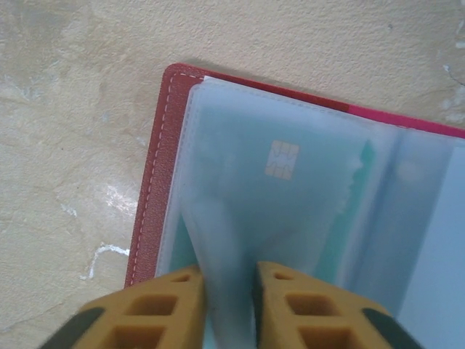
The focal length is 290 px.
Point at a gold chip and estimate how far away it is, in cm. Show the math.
Position in the image: (283, 158)
Endpoints: (277, 177), (286, 142)
Apparent span = sqrt((286 - 277)**2 + (177 - 142)**2) = 36 px
Actual span ~ 1.1 cm
Distance from the camera = focal length * actual span / apparent span = 290 * 1.1 / 36 = 8.9 cm
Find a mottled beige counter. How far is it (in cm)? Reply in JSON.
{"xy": [72, 110], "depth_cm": 10.2}
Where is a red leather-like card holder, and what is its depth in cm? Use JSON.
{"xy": [154, 181], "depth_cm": 10.0}
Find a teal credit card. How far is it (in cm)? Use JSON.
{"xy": [304, 195], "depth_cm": 9.4}
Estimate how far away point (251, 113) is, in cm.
9.0
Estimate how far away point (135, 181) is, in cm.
10.2
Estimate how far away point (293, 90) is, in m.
0.09
